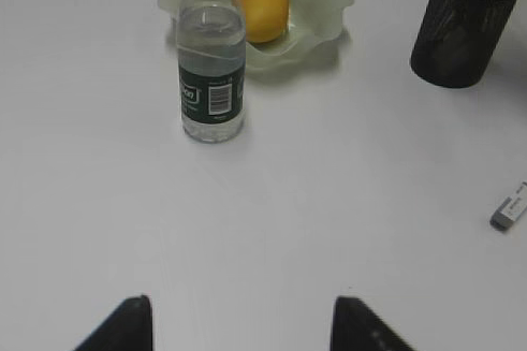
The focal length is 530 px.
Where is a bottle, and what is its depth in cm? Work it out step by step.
Position in the image: (210, 27)
Edges: (177, 48), (245, 48)
Apparent size = 245 - 177 = 68 px
True size: about 5.6 cm
Distance = focal length * true size / apparent size = 530 * 5.6 / 68 = 43.6 cm
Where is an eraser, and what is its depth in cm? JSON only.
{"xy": [518, 202], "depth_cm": 44.2}
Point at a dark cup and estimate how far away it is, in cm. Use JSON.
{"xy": [463, 24], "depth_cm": 50.7}
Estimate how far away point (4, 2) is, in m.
0.660
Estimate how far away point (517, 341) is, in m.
0.369
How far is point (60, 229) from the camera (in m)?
0.428
